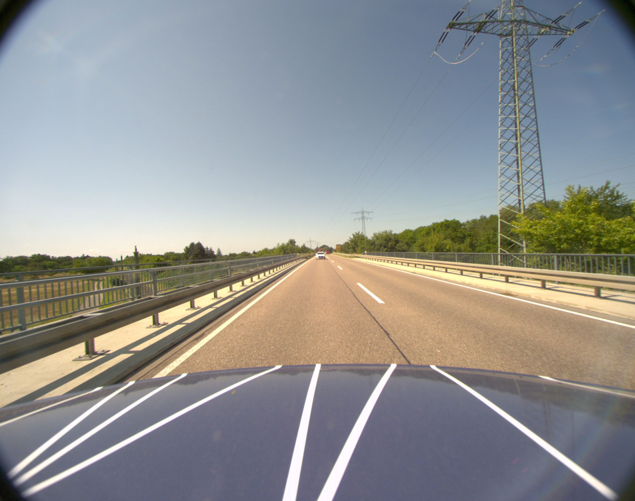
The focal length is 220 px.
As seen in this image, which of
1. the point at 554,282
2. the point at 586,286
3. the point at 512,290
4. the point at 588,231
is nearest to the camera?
the point at 586,286

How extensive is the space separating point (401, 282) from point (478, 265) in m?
4.13

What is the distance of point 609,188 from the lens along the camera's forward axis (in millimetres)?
28784

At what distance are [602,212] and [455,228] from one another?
40820 mm

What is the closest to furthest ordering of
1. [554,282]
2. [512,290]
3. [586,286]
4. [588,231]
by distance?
[586,286] < [554,282] < [512,290] < [588,231]

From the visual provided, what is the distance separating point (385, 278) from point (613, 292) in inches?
308

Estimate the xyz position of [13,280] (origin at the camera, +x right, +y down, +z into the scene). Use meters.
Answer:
(-6.05, 0.56, 4.42)

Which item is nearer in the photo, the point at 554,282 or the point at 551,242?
the point at 554,282

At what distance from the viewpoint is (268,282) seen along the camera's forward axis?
11.9 meters

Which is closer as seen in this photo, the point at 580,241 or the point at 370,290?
the point at 370,290

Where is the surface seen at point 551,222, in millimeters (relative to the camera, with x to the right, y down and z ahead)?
(10643, -1373, 10210)

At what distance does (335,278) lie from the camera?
499 inches

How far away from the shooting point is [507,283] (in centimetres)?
828

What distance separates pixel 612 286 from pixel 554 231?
689 centimetres

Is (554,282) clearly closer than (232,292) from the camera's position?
Yes

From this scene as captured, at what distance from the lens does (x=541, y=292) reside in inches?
270

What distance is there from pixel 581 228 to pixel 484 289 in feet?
19.1

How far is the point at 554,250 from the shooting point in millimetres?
11430

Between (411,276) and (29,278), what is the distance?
1380cm

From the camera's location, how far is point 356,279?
11913 millimetres

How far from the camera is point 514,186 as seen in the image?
26.4 meters

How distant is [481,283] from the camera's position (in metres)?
8.97

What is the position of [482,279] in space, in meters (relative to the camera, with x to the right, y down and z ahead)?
(7.06, 1.16, 9.59)
